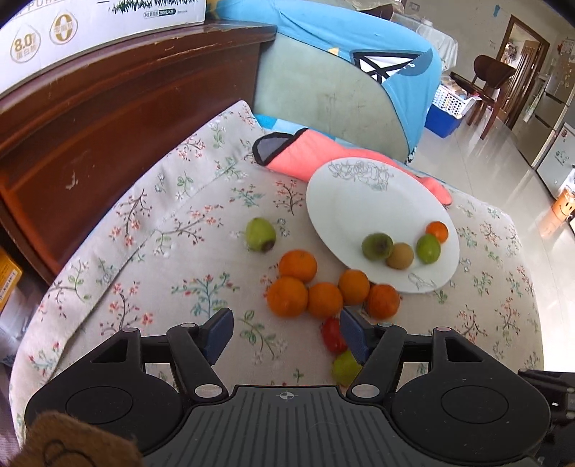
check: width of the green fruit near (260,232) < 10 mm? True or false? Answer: false
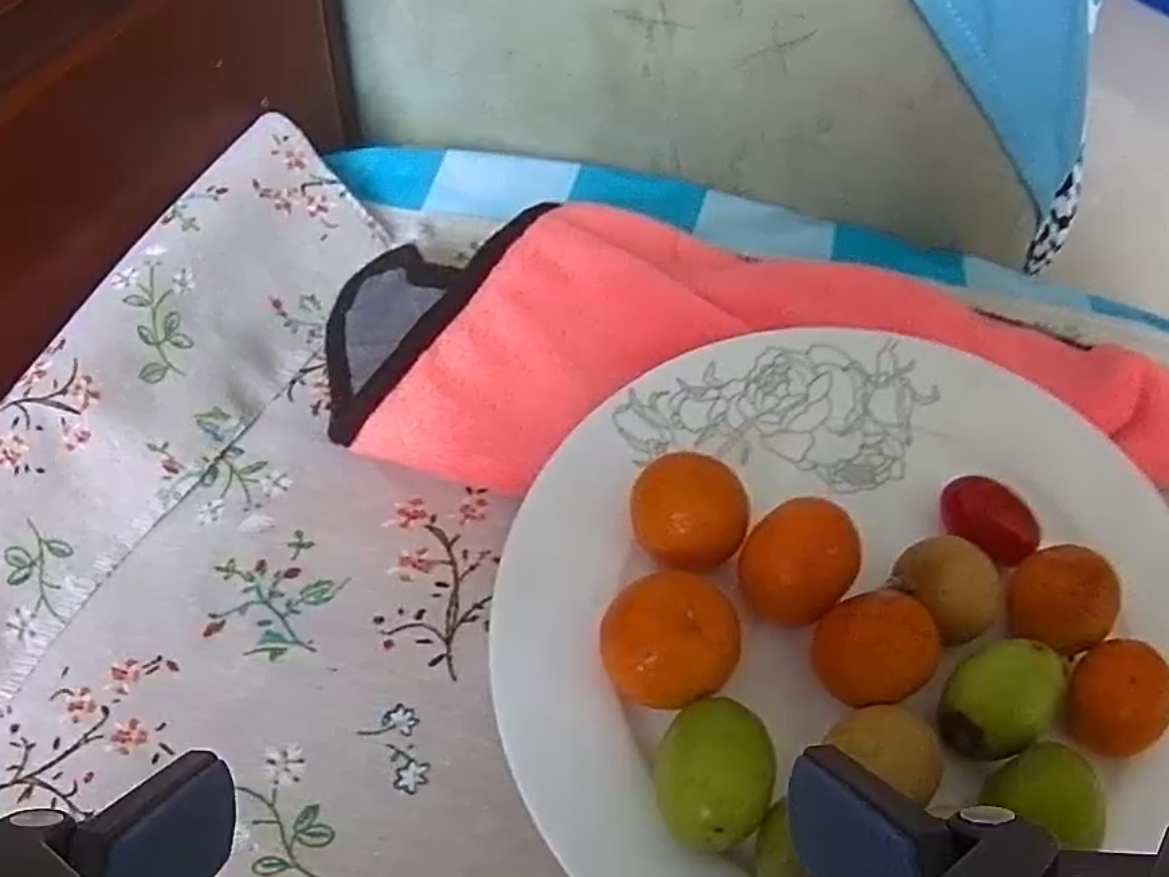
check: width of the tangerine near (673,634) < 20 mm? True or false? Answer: false
